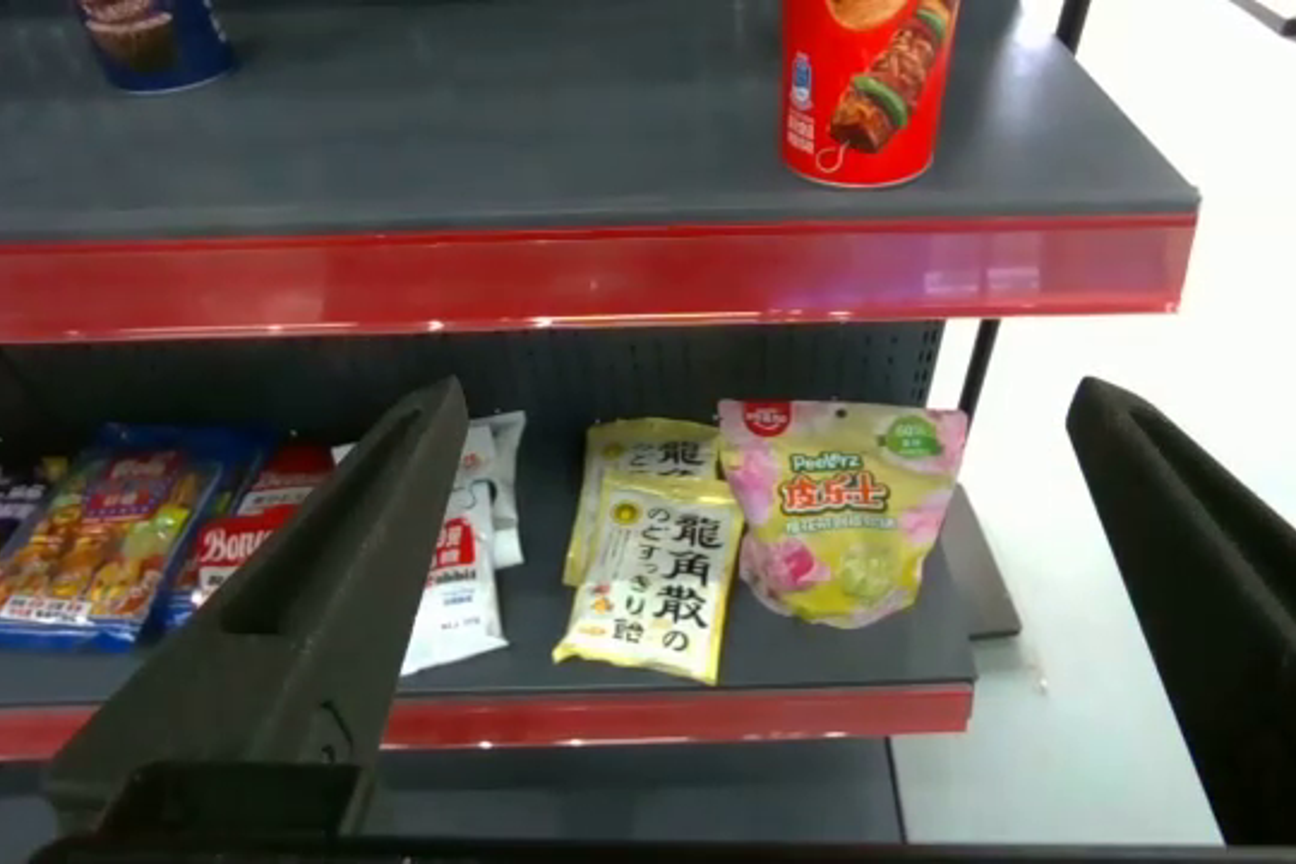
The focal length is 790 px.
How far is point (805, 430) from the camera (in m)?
0.569
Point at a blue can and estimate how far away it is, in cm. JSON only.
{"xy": [159, 37], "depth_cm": 40.7}
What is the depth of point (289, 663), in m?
0.075
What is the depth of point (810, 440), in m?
0.572
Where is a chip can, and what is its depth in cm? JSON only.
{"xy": [867, 46], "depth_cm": 27.9}
